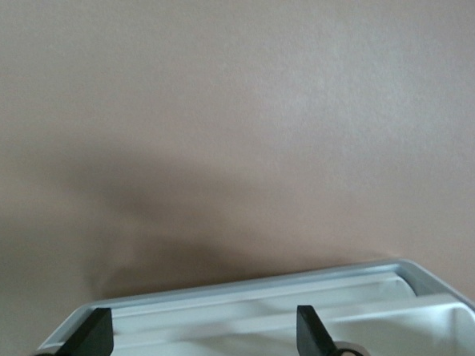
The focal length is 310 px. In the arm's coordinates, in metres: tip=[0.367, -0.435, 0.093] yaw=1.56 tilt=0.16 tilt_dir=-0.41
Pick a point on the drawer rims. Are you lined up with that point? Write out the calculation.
Drawer rims: pixel (271, 308)
Spot straight below the gripper: (220, 242)
Error right in the picture ≈ 0.040 m
Error up in the picture ≈ -0.040 m
Picture right, in the arm's axes = (cos(yaw), sin(yaw)) = (cos(1.56), sin(1.56)) = (0.011, 1.000)
Picture up, in the arm's axes = (-sin(yaw), cos(yaw)) = (-1.000, 0.011)
Move = error right × picture right + error up × picture up = 0.040 × (0.011, 1.000) + (-0.040) × (-1.000, 0.011) = (0.040, 0.040) m
New position = tip + move = (0.367, -0.435) + (0.040, 0.040) = (0.407, -0.395) m
Length of the move = √(0.040² + 0.040²) = 0.057 m
Lined up (within 0.02 m)? 0.057 ≥ 0.02, so no
